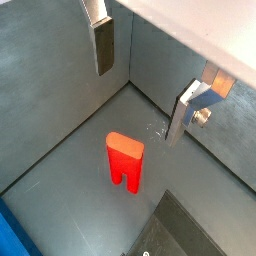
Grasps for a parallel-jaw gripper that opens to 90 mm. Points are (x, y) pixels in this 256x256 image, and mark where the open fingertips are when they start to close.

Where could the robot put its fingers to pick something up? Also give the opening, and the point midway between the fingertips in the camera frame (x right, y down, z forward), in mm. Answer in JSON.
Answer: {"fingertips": [[107, 180], [135, 138]], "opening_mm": 69, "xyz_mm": [-4, 33, 238]}

